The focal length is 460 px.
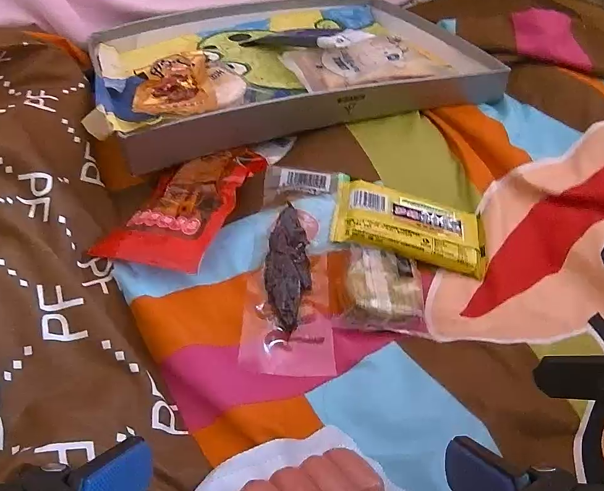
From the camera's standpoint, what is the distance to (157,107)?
319 mm

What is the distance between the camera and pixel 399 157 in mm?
349

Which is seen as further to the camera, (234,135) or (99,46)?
(99,46)

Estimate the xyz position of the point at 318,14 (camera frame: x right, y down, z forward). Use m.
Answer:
(0.020, -0.289, 0.524)

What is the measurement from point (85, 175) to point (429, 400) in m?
0.265

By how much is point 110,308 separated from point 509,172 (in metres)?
0.315

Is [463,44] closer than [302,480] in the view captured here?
No

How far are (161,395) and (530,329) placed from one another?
21.5cm

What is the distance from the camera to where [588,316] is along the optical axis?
0.258 metres

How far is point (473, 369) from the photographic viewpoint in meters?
0.232

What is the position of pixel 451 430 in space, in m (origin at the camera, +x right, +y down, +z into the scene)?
(0.074, 0.087, 0.204)

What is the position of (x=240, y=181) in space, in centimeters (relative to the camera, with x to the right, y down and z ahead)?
(-4.1, -4.3, 30.6)

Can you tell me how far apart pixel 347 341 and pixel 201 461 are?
0.105 meters

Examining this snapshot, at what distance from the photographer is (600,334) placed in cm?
24.3

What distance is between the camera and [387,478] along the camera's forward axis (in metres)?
0.188

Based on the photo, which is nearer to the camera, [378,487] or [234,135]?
[378,487]

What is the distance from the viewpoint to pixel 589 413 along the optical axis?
209mm

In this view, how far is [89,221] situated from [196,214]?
0.074 meters

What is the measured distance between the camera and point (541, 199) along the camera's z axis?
1.140ft

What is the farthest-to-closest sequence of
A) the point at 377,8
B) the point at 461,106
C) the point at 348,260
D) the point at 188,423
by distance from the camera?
the point at 377,8
the point at 461,106
the point at 348,260
the point at 188,423

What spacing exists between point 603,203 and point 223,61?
1.205ft

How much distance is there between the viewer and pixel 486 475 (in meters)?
0.100

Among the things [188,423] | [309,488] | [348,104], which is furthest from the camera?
[348,104]
